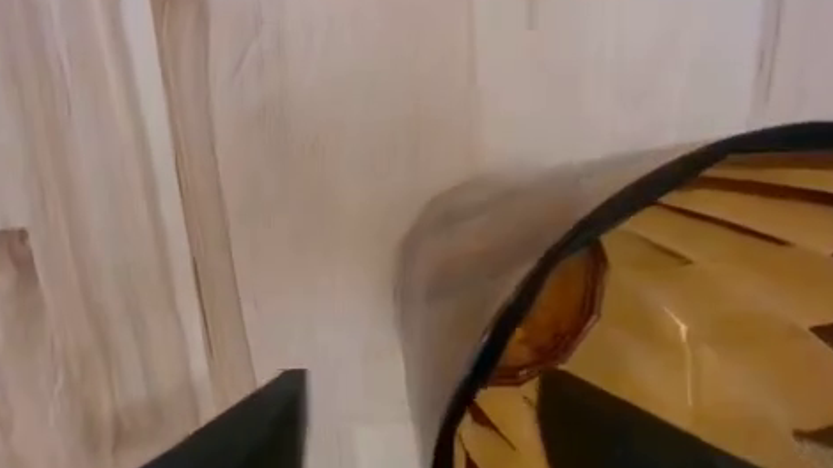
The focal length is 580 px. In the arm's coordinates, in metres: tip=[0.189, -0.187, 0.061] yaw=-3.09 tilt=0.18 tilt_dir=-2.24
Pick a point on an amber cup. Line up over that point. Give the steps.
Amber cup: pixel (642, 293)
Spot straight below the gripper: (379, 303)
Error right in the image ≈ 0.054 m
Error up in the image ≈ 0.014 m
Image right, in the arm's axes = (cos(yaw), sin(yaw)) = (cos(-3.09), sin(-3.09)) = (-0.999, -0.052)
Image up, in the arm's axes = (-sin(yaw), cos(yaw)) = (0.052, -0.999)
Move = error right · image right + error up · image up = 0.054 · (-0.999, -0.052) + 0.014 · (0.052, -0.999) = (-0.053, -0.017) m
New position = tip + move = (0.189, -0.187) + (-0.053, -0.017) = (0.136, -0.204) m
Distance to move = √((-0.053)² + (-0.017)²) = 0.056 m
Lined up already (within 0.02 m)? 0.056 ≥ 0.02, so no
